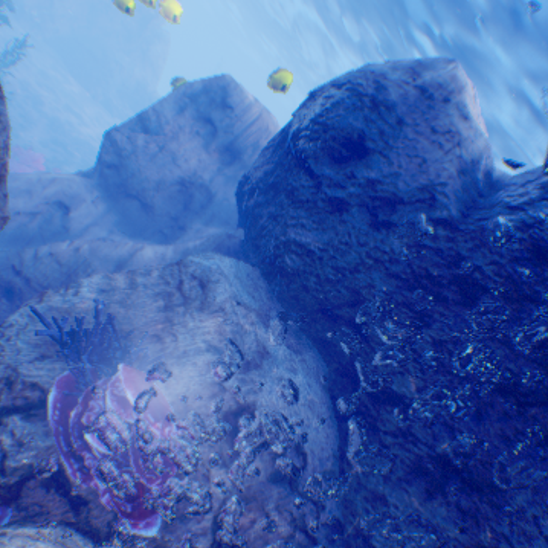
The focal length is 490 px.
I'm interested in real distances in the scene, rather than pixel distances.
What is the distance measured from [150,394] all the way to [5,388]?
4.27 ft

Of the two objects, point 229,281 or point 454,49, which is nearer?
point 229,281

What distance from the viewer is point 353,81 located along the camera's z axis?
21.3 feet

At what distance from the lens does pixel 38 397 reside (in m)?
4.29

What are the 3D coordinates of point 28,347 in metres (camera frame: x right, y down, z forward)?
(-2.28, 0.70, 4.63)

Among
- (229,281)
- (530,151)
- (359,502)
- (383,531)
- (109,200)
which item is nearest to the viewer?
(383,531)

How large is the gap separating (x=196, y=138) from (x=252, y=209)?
4.07 meters

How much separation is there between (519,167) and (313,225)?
15.2m

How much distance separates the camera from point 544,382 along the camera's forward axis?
429cm

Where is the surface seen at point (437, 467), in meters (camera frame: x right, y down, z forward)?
(1.66, 1.97, 4.67)

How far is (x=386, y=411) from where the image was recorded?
5162 mm

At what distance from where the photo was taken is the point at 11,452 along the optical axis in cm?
397

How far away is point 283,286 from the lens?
632 centimetres

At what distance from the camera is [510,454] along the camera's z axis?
4249 millimetres

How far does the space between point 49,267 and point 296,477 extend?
4962mm

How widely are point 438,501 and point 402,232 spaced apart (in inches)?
113

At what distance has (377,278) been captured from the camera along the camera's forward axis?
5499mm

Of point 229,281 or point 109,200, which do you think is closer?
point 229,281

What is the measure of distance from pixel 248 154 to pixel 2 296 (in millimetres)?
5782

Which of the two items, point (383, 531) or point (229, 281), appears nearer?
point (383, 531)

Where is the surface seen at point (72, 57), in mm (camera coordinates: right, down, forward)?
(-12310, -13130, 32716)

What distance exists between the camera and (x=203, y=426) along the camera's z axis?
4823 millimetres

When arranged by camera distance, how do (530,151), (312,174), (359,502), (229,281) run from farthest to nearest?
(530,151) → (312,174) → (229,281) → (359,502)
